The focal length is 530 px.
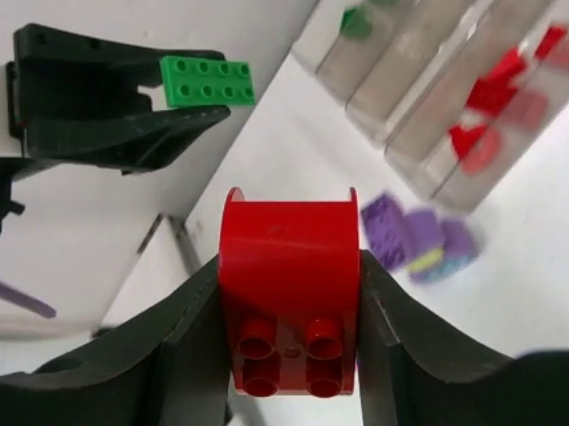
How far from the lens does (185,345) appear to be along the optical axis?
0.287 feet

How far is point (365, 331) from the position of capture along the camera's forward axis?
0.106 metres

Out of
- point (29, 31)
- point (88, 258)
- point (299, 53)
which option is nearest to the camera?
point (29, 31)

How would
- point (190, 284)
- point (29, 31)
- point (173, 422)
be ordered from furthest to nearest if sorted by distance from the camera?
1. point (29, 31)
2. point (190, 284)
3. point (173, 422)

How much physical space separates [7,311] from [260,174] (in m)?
0.514

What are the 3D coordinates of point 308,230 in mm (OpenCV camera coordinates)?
(6, 4, 122)

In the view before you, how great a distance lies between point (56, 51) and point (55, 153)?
0.220 ft

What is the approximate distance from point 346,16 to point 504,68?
0.244 metres

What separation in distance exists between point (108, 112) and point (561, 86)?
1.123 ft

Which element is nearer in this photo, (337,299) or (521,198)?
(337,299)

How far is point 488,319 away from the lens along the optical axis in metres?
0.424

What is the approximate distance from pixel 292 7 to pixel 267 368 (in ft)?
2.555

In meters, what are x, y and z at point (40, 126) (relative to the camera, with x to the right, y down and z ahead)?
(-0.147, -0.052, 0.322)

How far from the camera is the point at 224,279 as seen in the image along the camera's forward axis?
4.72 inches

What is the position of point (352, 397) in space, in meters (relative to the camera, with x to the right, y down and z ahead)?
(0.067, 0.181, 0.517)

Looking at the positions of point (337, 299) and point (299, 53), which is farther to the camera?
point (299, 53)

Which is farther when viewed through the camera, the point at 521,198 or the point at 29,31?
the point at 521,198

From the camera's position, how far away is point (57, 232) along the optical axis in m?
0.880

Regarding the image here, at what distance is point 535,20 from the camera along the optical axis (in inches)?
17.57

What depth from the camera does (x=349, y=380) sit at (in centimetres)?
13.2

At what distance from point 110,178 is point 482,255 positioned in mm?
625

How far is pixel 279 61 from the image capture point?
865mm

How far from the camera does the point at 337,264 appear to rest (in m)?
0.117
